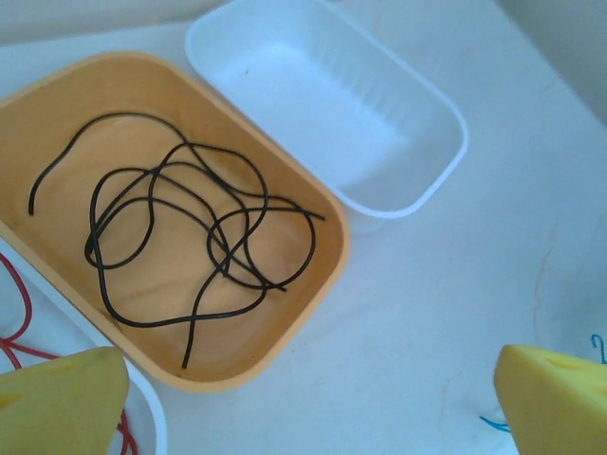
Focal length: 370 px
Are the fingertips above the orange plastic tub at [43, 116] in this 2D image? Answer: No.
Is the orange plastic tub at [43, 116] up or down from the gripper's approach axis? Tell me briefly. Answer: Move up.
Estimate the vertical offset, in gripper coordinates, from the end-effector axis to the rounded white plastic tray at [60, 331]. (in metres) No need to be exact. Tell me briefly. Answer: It's 0.10 m down in the gripper's frame.
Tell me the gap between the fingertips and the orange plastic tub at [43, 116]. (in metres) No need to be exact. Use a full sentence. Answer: The gap between the jaw tips and the orange plastic tub at [43, 116] is about 0.28 m.
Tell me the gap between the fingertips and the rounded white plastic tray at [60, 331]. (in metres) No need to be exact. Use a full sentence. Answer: The gap between the jaw tips and the rounded white plastic tray at [60, 331] is about 0.23 m.
